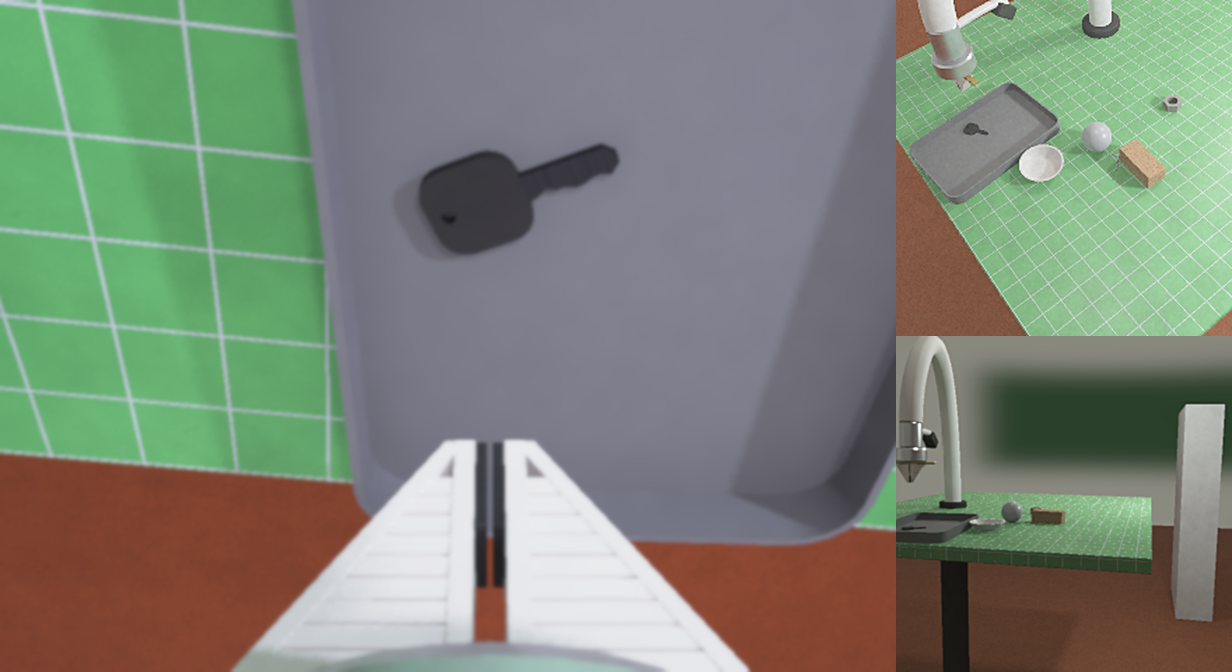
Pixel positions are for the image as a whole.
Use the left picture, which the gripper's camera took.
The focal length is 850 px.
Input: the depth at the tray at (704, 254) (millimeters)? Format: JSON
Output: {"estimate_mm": 242}
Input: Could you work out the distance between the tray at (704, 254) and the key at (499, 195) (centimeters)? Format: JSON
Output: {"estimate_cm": 6.3}
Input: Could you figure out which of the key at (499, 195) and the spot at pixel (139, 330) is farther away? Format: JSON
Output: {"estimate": "spot at pixel (139, 330)"}
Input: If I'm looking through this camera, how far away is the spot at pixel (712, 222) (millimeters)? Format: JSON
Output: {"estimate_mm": 235}
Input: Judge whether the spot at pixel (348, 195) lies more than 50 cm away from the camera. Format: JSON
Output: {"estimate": false}
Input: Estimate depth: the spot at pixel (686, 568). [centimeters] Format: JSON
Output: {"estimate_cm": 165.5}
